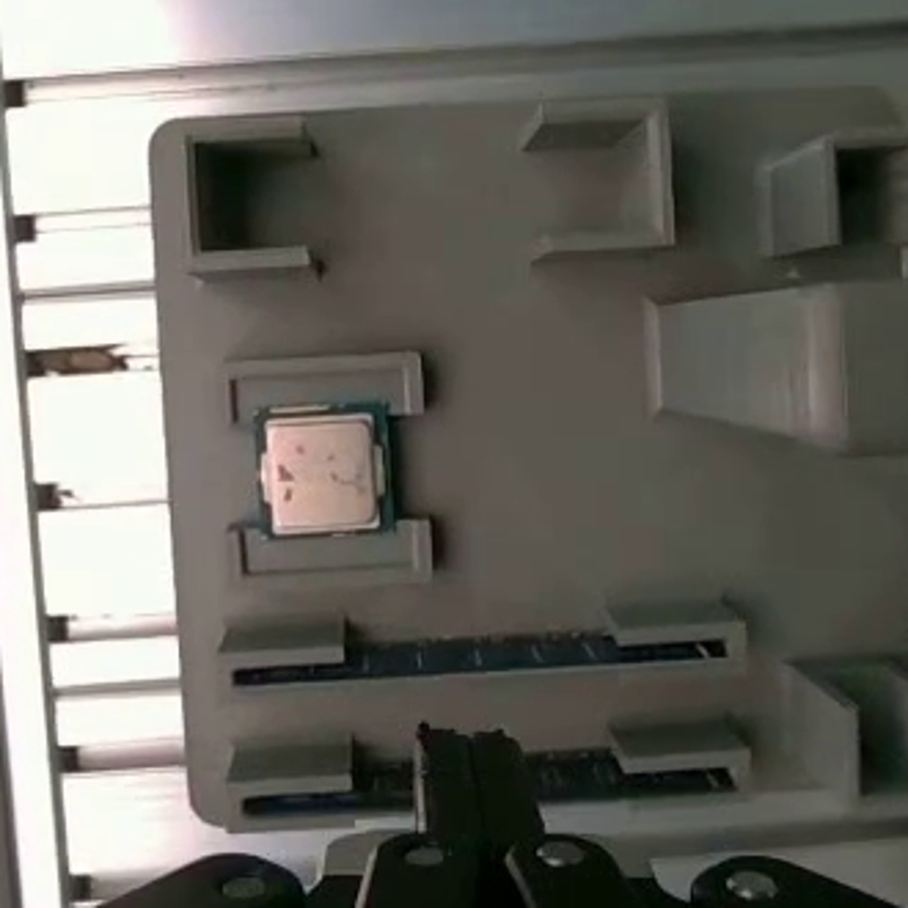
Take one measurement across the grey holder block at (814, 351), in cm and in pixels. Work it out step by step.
Real size ≈ 2.7 cm
Endpoints: (814, 287), (814, 444)
Size in the image = 444 − 287 = 157 px
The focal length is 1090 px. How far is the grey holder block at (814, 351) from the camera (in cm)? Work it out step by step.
Depth = focal length × real size / size in the image = 1090 × 2.7 / 157 = 18.7 cm
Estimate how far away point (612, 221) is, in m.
0.316
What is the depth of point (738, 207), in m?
0.317
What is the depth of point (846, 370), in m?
0.179
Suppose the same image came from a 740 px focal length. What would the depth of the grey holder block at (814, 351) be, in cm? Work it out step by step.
Depth = focal length × real size / size in the image = 740 × 2.7 / 157 = 12.7 cm
